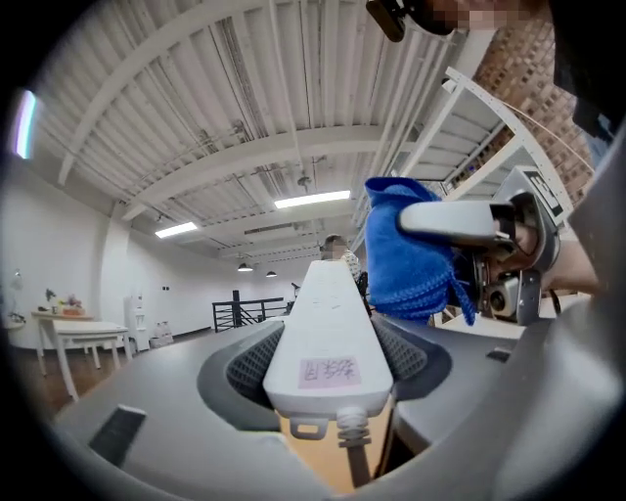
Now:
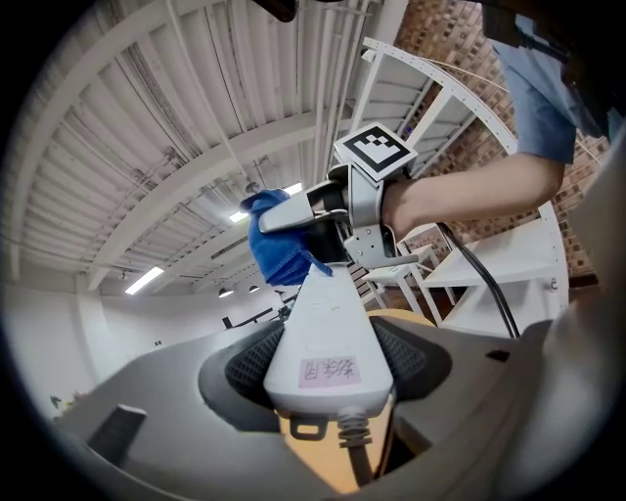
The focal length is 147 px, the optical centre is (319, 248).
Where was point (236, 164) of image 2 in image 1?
[296, 156]
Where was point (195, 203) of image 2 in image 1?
[247, 178]
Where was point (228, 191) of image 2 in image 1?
[280, 178]
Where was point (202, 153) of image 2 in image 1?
[268, 136]
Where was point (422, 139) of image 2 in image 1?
[483, 181]
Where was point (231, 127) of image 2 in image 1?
[300, 120]
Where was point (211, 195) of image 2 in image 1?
[264, 176]
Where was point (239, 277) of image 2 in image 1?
[262, 259]
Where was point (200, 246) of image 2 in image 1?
[238, 218]
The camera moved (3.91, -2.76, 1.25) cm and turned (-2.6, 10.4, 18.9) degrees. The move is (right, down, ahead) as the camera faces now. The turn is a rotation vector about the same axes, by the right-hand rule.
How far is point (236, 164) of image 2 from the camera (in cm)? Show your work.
Match in image 1: (296, 156)
Lens distortion: too large to triangulate
Estimated depth ≈ 146.5 cm
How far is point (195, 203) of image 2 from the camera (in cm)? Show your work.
Match in image 1: (247, 178)
Lens distortion: too large to triangulate
Estimated depth ≈ 185.2 cm
